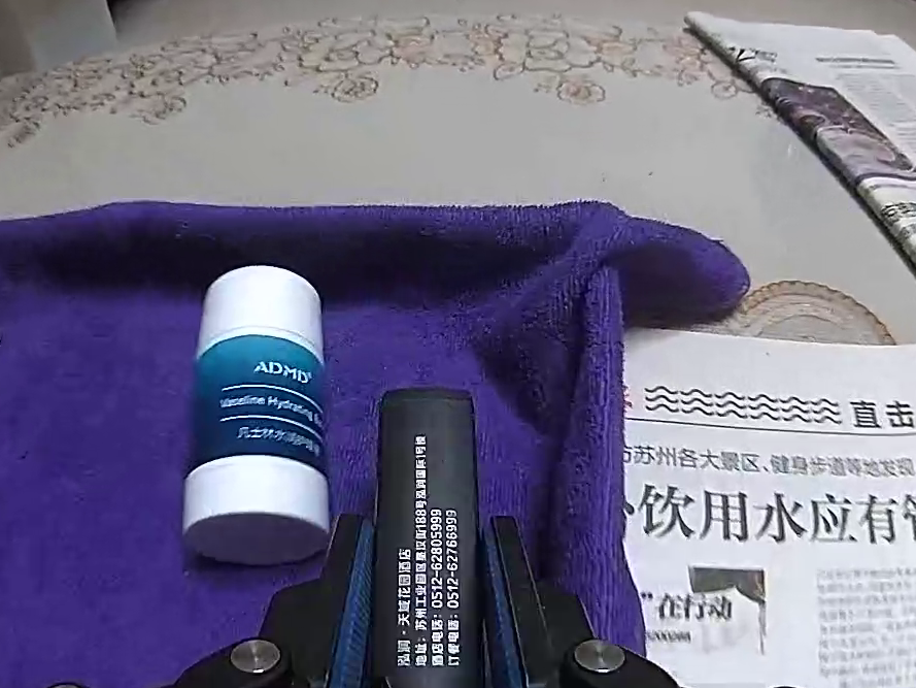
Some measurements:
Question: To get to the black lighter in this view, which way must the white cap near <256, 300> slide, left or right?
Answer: right

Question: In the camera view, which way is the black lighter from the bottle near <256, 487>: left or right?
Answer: right

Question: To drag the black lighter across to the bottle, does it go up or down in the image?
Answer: up

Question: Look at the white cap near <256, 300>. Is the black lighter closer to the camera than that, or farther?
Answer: closer

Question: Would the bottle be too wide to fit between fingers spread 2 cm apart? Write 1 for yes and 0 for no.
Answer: 1

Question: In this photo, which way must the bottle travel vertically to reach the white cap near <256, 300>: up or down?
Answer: up

